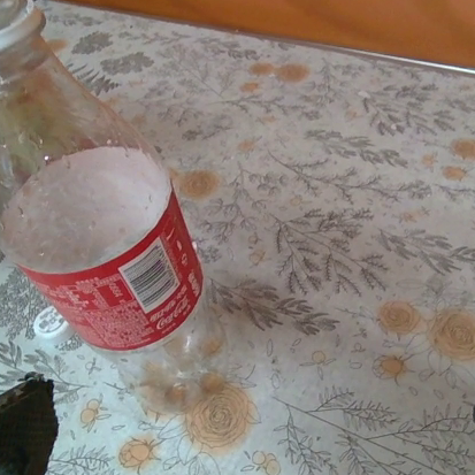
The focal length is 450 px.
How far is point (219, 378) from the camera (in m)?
0.305
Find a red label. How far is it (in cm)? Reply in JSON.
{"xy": [127, 303], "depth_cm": 18.0}
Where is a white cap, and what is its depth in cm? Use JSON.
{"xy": [53, 330], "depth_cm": 32.8}
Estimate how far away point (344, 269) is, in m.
0.350
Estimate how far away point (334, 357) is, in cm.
30.7
